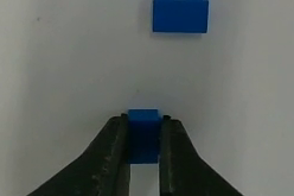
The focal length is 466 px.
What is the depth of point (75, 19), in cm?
13.7
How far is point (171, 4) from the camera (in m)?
0.13
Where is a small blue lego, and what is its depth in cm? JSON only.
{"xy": [145, 134], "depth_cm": 14.4}
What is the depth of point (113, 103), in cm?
14.7
